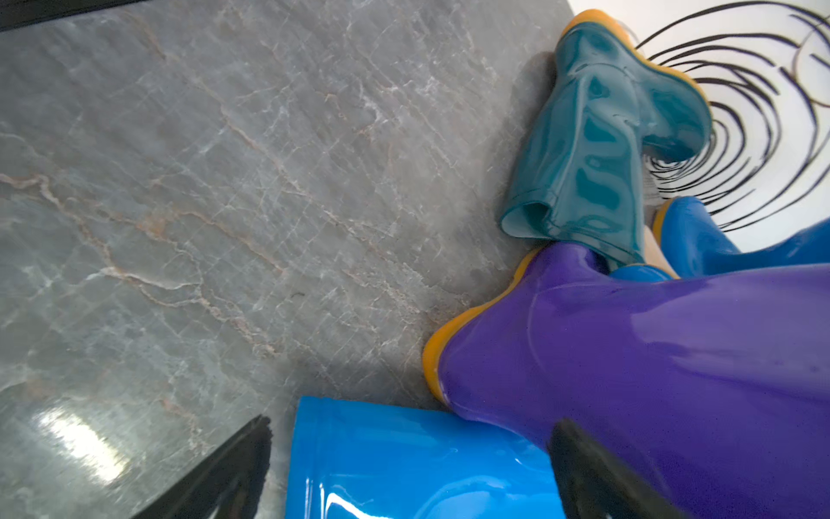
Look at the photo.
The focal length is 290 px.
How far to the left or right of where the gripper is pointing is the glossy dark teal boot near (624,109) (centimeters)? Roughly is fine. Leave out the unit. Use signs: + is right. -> 22
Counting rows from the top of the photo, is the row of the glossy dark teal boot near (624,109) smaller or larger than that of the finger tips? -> smaller
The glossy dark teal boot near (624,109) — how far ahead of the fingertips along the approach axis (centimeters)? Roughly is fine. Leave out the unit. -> 28
